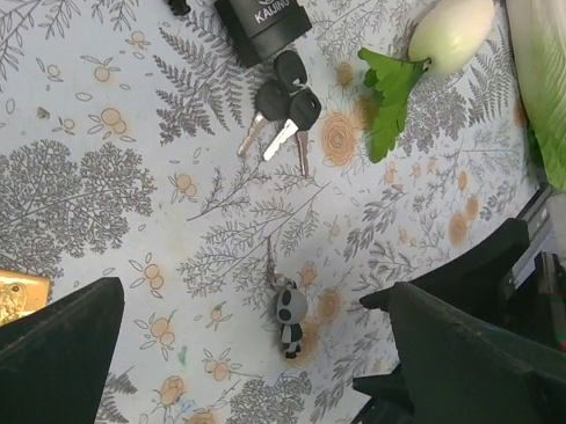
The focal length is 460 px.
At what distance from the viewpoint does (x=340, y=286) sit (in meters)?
0.397

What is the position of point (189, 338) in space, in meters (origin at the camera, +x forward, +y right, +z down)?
(0.297, -0.062, 0.085)

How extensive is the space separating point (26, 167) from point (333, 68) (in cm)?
25.3

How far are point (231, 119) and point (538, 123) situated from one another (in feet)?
1.573

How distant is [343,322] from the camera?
1.314ft

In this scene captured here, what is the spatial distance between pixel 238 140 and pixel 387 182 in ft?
0.577

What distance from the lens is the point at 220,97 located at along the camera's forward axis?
1.024 feet

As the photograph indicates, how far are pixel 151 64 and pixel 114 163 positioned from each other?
0.218 feet

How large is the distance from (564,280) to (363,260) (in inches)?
7.30

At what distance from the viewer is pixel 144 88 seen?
0.275 meters

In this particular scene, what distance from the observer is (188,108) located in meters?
0.295

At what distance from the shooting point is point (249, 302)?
331 mm

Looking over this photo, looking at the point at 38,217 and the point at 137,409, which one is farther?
the point at 137,409

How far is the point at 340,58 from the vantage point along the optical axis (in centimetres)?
39.2

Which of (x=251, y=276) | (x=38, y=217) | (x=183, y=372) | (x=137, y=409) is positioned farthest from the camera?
(x=251, y=276)

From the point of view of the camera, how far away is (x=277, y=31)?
1.013 feet

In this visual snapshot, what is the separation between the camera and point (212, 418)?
1.018 ft

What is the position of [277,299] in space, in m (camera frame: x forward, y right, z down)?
(0.343, -0.004, 0.067)

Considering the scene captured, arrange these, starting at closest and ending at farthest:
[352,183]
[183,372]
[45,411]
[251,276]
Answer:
[45,411] < [183,372] < [251,276] < [352,183]

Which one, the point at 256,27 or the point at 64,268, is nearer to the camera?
the point at 64,268

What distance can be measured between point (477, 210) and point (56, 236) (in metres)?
0.477

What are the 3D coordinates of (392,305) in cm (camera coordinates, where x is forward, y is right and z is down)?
(14.6, 3.5, 3.0)

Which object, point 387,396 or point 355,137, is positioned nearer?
point 387,396
